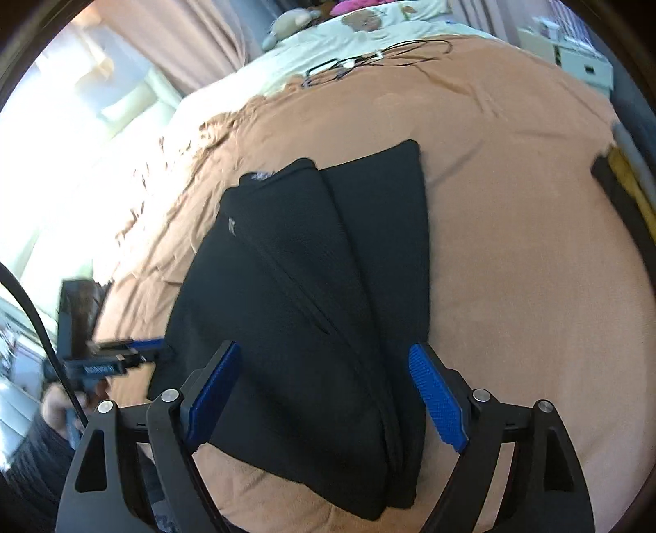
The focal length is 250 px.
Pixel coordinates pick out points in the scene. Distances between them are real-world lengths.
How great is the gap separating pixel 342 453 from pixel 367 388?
60mm

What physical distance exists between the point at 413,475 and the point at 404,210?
0.27 meters

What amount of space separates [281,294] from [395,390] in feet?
0.49

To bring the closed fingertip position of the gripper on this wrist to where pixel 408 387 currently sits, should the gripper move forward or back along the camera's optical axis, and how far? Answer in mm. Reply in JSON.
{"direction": "forward", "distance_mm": 65}

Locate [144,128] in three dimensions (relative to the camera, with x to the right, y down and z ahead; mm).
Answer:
(-1137, -939, 1134)

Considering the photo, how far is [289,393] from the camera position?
22.1cm

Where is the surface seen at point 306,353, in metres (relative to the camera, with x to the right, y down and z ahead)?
(-0.019, 0.069, 0.235)

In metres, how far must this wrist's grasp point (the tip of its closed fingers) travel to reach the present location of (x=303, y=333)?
0.12

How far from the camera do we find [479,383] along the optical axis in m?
0.17

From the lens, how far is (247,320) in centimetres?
27.7

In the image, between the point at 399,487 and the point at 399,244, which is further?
the point at 399,244

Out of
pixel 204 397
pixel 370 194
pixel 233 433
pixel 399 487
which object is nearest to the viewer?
pixel 204 397

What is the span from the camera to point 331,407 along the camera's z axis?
20.2 cm

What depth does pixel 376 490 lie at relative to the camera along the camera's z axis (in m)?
0.15

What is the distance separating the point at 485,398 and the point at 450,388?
1.4cm

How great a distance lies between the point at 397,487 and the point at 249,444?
14.3 centimetres

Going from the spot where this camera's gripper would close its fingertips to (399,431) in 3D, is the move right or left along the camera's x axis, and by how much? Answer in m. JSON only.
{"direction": "right", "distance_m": 0.056}

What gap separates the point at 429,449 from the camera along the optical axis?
16.4 centimetres

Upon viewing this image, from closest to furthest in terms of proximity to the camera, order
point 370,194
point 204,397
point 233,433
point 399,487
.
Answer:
point 204,397 → point 399,487 → point 233,433 → point 370,194

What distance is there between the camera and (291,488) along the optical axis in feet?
0.61

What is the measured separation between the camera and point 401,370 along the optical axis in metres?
0.20

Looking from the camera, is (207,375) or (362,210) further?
(362,210)

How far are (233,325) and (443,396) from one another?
25.0 cm

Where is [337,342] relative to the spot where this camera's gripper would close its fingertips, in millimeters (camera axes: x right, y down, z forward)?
(8, 19, 96)

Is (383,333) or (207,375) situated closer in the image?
(207,375)

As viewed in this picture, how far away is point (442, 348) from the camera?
204 mm

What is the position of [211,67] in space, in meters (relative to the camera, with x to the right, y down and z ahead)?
(-0.621, -1.134, 0.957)
